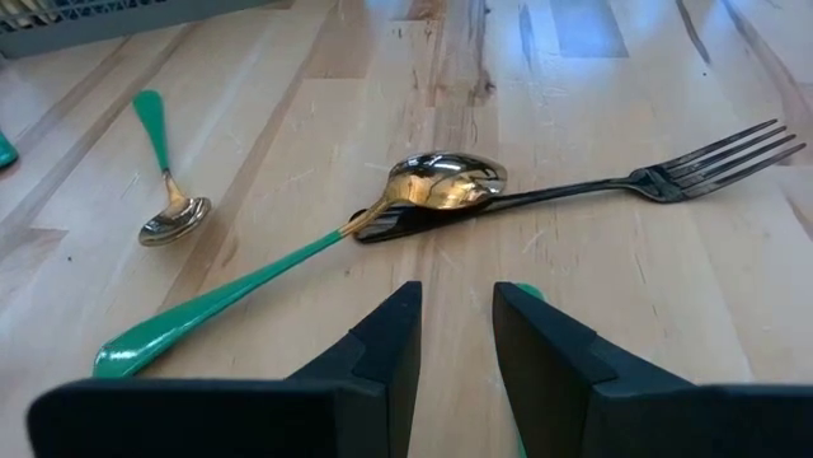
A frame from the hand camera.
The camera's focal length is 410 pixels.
[request] From the jaws, how far left or right is the green-handled gold spoon at x=380, y=209? Use a full sentence.
[reply] Lining my fingers up with the green-handled gold spoon at x=380, y=209 takes a sideways move of 24 millimeters to the left.
[request] Along the line the hand is pointing, how far ahead of the fingertips does the smaller green-handled spoon at x=167, y=191 lie? Use a full sentence.
[reply] In the pointing direction, the distance still to close between the jaws and the smaller green-handled spoon at x=167, y=191 is 122 millimeters.
[request] What is the current distance between the fingertips and the dark fork at x=687, y=172? Use a full sentence.
[reply] The gap between the jaw tips and the dark fork at x=687, y=172 is about 162 millimeters.
[request] does the gripper need to shift left to line up with the smaller green-handled spoon at x=167, y=191
Reply YES or NO.
[reply] YES
